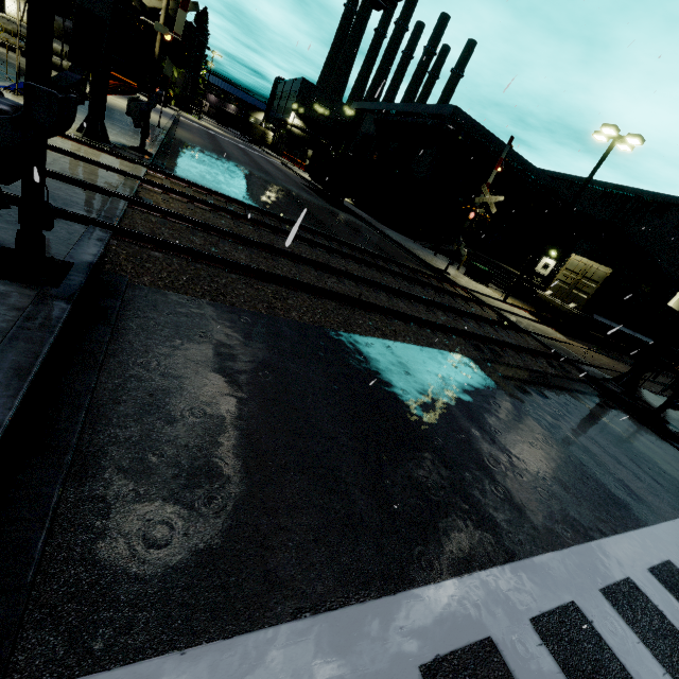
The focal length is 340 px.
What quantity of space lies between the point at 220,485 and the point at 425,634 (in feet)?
6.66

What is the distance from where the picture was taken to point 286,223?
43.3 feet

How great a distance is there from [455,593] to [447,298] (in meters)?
12.9

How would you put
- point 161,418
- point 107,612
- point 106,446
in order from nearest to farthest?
point 107,612 < point 106,446 < point 161,418

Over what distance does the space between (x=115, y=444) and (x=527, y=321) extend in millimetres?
19174

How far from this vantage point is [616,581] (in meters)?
4.09

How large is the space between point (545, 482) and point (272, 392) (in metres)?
4.52

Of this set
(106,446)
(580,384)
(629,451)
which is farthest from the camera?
(580,384)

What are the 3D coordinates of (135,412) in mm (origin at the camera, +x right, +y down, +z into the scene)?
(-1954, 695, 3248)

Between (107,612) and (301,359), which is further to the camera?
(301,359)

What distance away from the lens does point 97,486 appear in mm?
2551

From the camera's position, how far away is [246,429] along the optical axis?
144 inches

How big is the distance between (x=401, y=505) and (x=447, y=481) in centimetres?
98

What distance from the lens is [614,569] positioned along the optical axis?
4273mm

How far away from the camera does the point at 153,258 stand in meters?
5.80

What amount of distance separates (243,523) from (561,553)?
153 inches

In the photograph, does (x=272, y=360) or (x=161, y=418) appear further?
(x=272, y=360)

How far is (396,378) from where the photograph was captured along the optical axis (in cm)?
625

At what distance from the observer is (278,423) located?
3936 millimetres

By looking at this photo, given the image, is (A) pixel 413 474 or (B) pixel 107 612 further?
(A) pixel 413 474

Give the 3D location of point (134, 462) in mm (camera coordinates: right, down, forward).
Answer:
(-1711, 1021, 2830)

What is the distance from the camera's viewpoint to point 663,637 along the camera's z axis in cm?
366

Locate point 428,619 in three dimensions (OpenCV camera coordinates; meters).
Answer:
(0.72, 2.27, 2.76)
